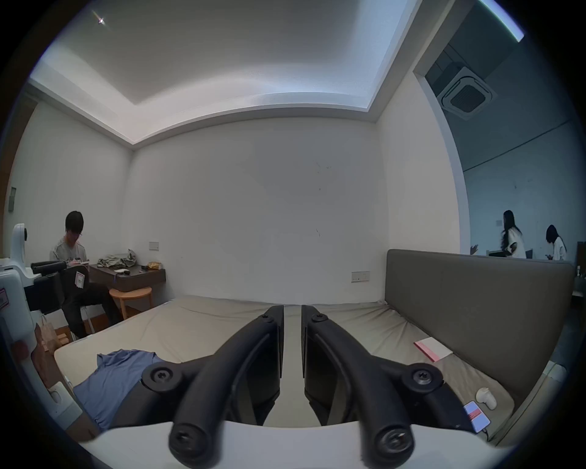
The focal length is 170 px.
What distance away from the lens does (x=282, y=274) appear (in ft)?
4.896

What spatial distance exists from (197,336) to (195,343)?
0.084 metres

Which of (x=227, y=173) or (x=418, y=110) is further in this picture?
(x=227, y=173)

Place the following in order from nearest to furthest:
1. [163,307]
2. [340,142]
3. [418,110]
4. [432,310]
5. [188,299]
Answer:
[432,310] → [418,110] → [163,307] → [188,299] → [340,142]

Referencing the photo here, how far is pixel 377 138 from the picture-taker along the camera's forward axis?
1.503 meters

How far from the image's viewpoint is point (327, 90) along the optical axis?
1452 mm

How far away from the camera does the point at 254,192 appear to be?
5.034 ft

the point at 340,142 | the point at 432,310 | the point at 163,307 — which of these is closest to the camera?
the point at 432,310

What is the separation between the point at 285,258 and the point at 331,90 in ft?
6.125

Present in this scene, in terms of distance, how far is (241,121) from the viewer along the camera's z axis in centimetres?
157.8

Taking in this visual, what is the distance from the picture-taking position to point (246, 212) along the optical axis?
153.0cm

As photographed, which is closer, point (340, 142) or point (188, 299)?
point (188, 299)

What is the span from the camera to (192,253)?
1537 millimetres

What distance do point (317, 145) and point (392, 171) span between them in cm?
75.2

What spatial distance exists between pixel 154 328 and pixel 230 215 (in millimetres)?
1139

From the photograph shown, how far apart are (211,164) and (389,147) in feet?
5.793

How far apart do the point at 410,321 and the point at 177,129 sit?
2.971 metres

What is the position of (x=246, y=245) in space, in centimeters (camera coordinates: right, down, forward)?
(-41.8, 9.1, 151.7)

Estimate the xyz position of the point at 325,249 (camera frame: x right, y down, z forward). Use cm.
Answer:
(28.5, 12.8, 148.7)

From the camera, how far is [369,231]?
58.13 inches

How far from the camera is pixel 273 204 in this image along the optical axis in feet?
4.994

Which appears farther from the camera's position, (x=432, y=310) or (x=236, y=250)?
(x=236, y=250)

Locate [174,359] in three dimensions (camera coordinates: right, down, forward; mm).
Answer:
(-569, 598, 557)
